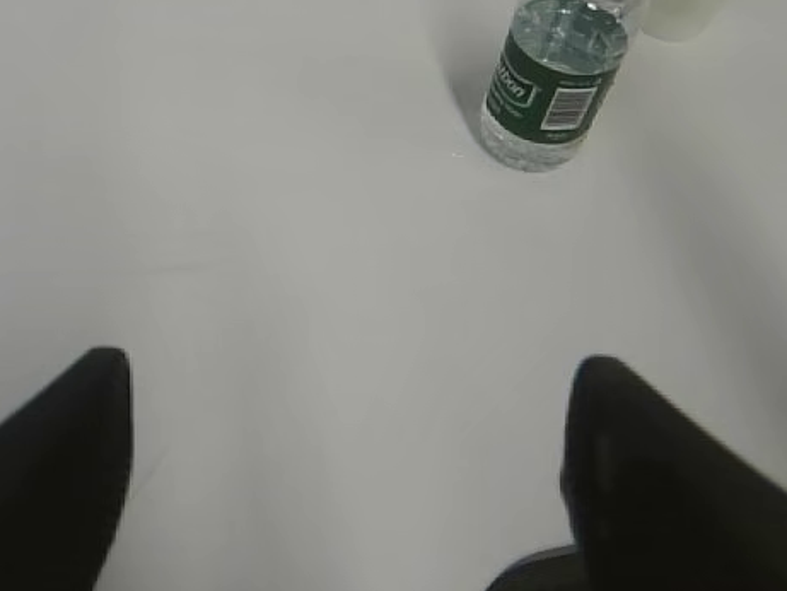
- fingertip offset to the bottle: right: 10.4 centimetres, up: 0.5 centimetres, forward: 29.4 centimetres
